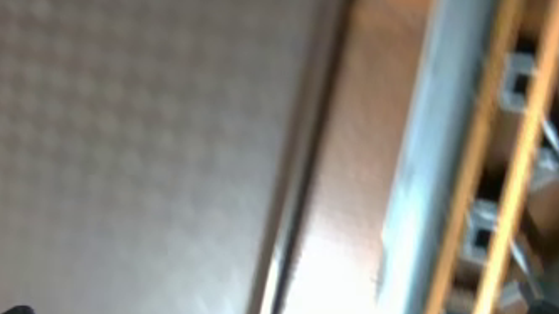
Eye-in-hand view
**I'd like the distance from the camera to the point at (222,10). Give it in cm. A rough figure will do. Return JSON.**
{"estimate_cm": 27}

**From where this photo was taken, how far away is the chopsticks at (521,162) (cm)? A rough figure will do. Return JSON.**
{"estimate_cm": 23}

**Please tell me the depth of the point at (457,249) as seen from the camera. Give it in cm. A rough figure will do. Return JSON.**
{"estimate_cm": 24}

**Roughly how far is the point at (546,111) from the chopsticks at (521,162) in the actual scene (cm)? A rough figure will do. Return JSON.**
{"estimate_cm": 2}

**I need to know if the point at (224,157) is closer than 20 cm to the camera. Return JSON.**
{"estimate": false}

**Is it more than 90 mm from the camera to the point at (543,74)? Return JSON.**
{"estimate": true}

